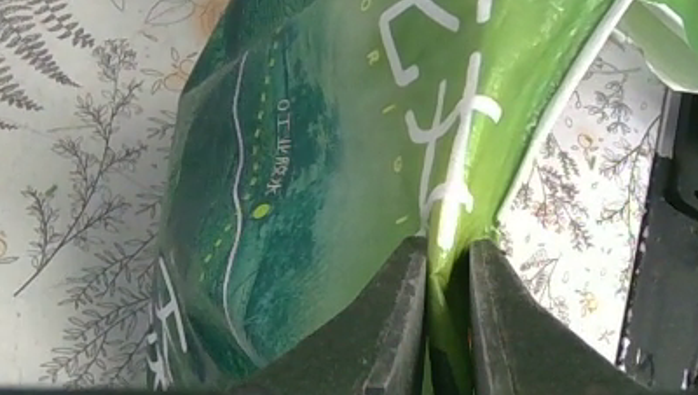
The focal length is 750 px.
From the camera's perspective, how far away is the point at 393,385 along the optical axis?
84 millimetres

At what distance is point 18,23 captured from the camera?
34.2 cm

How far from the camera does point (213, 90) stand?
0.776ft

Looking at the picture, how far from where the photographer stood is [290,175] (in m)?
0.19

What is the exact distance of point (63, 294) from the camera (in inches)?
11.81

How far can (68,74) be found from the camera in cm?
33.8

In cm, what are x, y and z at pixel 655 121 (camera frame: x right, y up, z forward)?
(18.7, 4.6, 43.4)

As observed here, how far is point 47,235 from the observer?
307 mm

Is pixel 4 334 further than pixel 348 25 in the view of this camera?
Yes

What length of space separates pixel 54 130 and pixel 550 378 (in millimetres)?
289

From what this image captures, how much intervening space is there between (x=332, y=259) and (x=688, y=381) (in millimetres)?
274

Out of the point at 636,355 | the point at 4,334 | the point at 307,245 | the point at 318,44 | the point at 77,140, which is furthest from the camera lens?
the point at 636,355

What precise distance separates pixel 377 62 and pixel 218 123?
0.07m

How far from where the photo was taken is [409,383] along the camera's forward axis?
0.10 meters

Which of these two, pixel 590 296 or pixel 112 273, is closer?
pixel 112 273

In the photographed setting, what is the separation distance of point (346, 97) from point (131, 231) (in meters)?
0.16

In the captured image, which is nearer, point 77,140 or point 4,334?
point 4,334

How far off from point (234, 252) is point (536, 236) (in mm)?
218

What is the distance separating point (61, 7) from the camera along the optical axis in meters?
0.35

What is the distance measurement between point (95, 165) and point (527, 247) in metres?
0.20

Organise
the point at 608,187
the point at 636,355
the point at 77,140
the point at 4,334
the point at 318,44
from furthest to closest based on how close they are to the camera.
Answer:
the point at 608,187 → the point at 636,355 → the point at 77,140 → the point at 4,334 → the point at 318,44

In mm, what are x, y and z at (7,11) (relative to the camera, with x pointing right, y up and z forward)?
(-145, 81, 342)

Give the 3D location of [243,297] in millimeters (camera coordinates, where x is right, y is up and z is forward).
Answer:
(-24, -23, 184)
